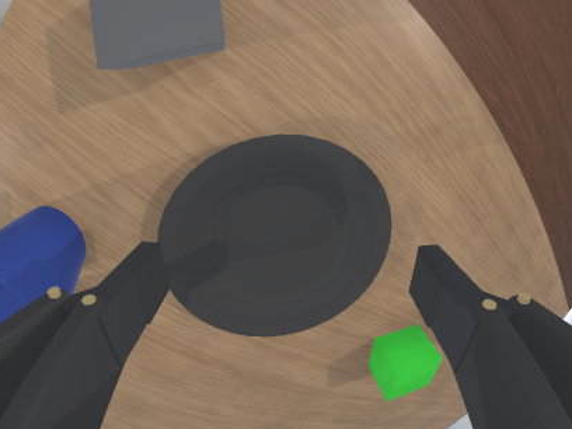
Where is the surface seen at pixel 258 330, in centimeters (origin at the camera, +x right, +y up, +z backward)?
(-2.1, -8.9, -22.2)

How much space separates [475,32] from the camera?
87.6 cm

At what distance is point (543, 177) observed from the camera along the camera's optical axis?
4.312ft

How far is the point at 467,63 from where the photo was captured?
93.0 cm

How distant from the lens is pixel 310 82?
163mm

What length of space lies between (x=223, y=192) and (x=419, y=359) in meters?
0.24

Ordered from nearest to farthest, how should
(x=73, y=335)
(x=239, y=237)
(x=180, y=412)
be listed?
(x=73, y=335), (x=239, y=237), (x=180, y=412)

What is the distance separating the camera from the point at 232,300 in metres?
0.21

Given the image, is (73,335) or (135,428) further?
(135,428)

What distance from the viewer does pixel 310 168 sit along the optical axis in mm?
176

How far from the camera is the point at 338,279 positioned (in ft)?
0.73

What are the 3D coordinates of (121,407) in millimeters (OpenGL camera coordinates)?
(-193, -236, -276)

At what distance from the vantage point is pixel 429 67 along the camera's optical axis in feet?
0.56

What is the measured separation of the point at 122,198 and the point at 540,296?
0.59 m

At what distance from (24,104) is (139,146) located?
8.7 centimetres

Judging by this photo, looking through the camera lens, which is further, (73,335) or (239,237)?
(239,237)

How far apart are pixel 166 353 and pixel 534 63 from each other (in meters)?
1.72
